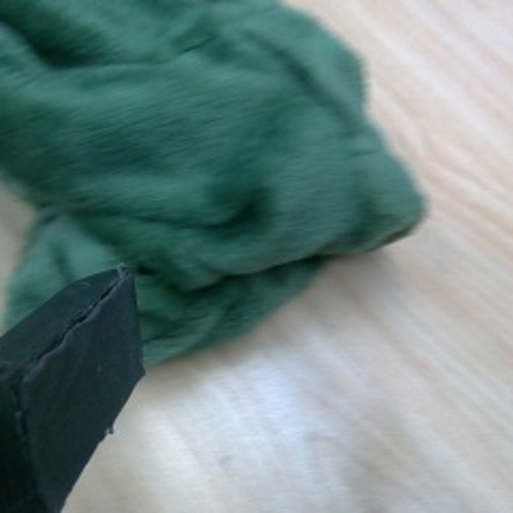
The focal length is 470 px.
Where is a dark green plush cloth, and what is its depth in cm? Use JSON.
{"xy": [161, 114], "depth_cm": 11.3}
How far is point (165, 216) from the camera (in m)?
0.11
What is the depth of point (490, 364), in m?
0.16
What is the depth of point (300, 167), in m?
0.12
